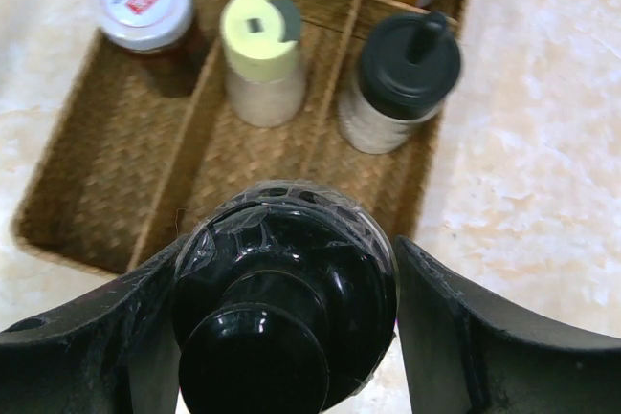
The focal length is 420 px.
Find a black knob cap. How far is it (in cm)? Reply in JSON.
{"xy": [280, 290], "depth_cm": 9.3}
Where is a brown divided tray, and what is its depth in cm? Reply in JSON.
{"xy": [94, 185], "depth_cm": 32.9}
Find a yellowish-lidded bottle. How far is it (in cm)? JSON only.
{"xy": [261, 41], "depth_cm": 24.4}
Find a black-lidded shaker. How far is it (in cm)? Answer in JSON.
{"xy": [405, 70], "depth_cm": 24.4}
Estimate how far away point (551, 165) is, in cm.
36.1
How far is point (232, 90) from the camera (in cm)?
30.4
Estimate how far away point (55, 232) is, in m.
0.314
